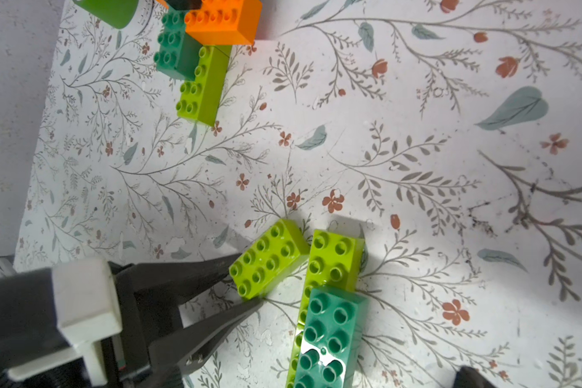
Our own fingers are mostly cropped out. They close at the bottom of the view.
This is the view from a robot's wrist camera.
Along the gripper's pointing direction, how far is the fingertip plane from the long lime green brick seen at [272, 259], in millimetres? 109 millimetres from the fingertips.
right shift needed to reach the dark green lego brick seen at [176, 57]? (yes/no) No
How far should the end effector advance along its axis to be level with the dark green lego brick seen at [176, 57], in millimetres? Still 222 millimetres.
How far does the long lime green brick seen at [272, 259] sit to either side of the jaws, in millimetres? I'd say 35 millimetres left.
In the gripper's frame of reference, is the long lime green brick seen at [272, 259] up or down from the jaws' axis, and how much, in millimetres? You'd move 25 millimetres down.
